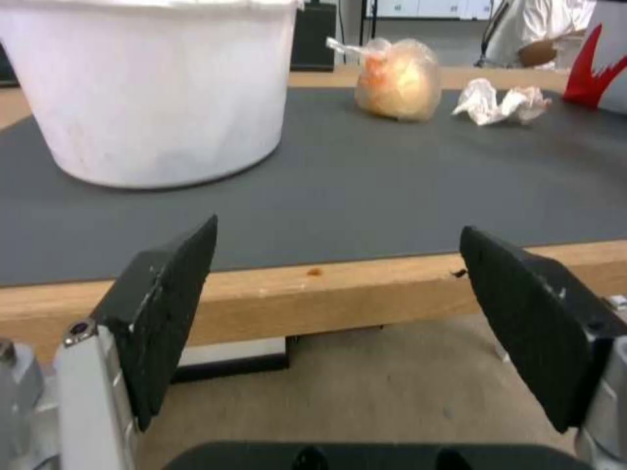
What's the depth to the point at (120, 115)? Report lengths in centimeters.

The point at (120, 115) lies at roughly 18.1cm from the camera.

What's the depth to the point at (308, 143)? Report lengths in centimeters.

The point at (308, 143) lies at roughly 30.4cm from the camera.

What's the depth to the point at (528, 280)? Report lengths in centimeters.

The point at (528, 280) lies at roughly 9.0cm from the camera.

What's the depth to the point at (134, 62)? Report lengths in centimeters.

The point at (134, 62) lies at roughly 16.7cm from the camera.

